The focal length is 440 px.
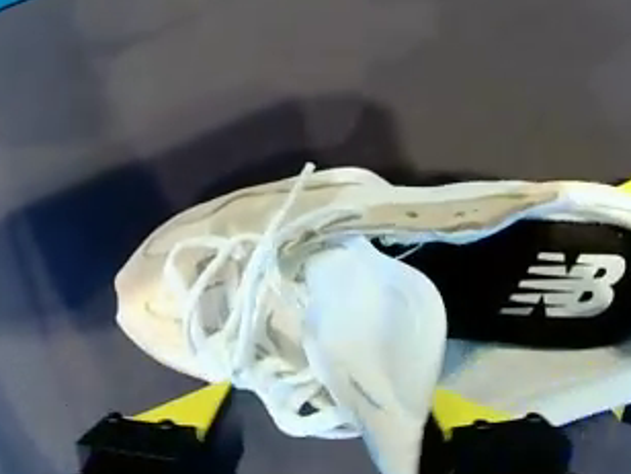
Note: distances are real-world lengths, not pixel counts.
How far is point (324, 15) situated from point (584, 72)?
158mm

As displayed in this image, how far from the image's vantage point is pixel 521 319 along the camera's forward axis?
0.180 metres

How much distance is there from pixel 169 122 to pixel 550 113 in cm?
22.8

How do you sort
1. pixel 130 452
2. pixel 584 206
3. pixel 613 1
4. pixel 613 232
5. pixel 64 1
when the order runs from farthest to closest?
pixel 64 1
pixel 613 1
pixel 613 232
pixel 584 206
pixel 130 452

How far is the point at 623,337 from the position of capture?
0.530 ft

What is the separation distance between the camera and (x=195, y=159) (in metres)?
0.252

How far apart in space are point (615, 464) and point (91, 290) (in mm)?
370

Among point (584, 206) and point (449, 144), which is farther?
point (449, 144)

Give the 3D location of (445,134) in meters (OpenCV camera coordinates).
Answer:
(0.070, -0.055, 0.221)

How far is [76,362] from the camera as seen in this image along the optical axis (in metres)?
0.277

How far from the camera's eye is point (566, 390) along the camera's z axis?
0.137 metres

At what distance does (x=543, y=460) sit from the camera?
73mm

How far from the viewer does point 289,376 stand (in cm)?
13.8

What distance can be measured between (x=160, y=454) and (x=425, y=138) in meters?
0.197

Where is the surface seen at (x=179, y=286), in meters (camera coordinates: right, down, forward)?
(-0.055, 0.020, 0.167)

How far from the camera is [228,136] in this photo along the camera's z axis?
0.810ft

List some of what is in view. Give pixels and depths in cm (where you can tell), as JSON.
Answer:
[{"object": "shoe", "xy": [271, 312], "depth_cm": 13.6}, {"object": "lifted tongue", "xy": [382, 356]}]

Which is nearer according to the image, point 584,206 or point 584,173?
point 584,206
